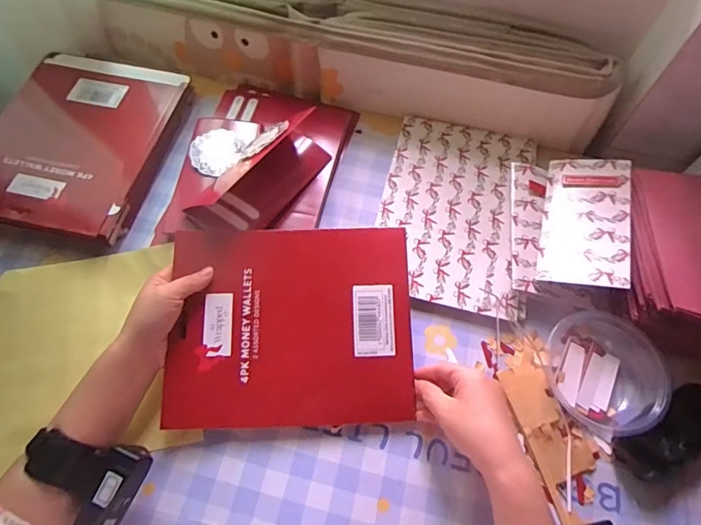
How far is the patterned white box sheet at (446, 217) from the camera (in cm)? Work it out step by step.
Endpoints: (474, 128), (438, 304)
Actual size ≈ 21.8 cm
Size in pixels = √((474 − 438)² + (304 − 128)²) = 180 px
Focal length ≈ 460 px
Depth = focal length × actual size / size in pixels = 460 × 21.8 / 180 = 55.7 cm
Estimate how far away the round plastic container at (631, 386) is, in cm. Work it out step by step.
Endpoints: (608, 313), (608, 440)
Actual size ≈ 12.7 cm
Size in pixels = 440 − 313 = 127 px
Depth = focal length × actual size / size in pixels = 460 × 12.7 / 127 = 46.0 cm
